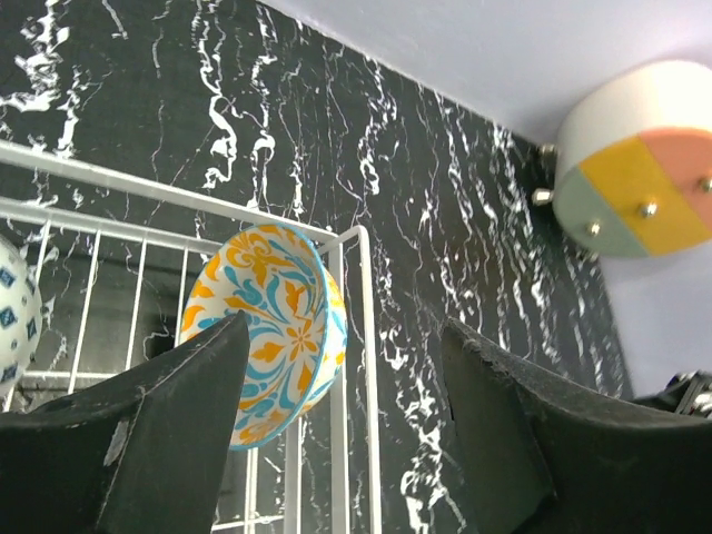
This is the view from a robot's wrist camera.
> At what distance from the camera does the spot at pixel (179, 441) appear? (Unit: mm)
It's about 91 mm away.
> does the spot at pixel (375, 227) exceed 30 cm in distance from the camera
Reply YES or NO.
YES
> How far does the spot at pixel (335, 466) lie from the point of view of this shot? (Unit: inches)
Depth: 9.6 in.
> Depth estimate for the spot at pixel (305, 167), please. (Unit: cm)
Somewhere near 43.3 cm.
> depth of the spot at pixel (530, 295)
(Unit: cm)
Approximately 61.2 cm.
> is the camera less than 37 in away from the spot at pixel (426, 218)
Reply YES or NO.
YES
